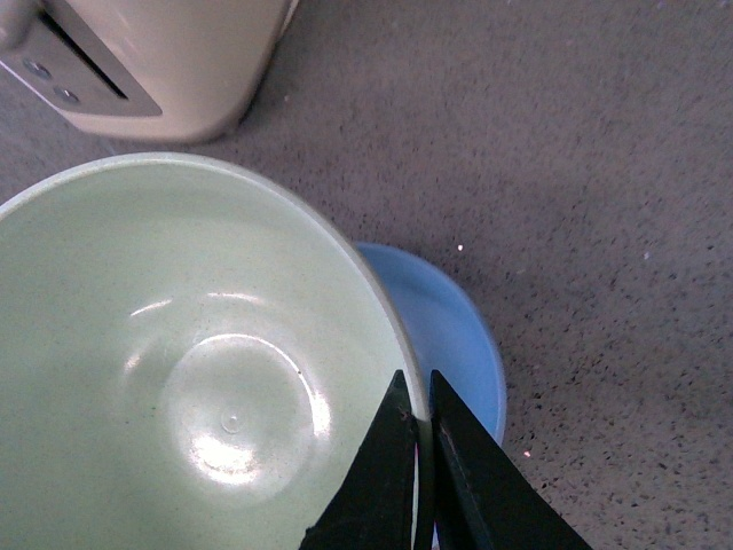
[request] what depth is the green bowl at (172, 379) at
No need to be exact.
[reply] 6 inches
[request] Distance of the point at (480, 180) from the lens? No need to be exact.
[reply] 10 inches
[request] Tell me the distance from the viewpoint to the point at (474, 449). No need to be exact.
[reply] 3 inches
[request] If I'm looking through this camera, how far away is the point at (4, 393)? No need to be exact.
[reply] 5 inches
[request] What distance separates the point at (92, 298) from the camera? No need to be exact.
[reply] 5 inches
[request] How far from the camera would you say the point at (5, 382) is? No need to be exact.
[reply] 5 inches
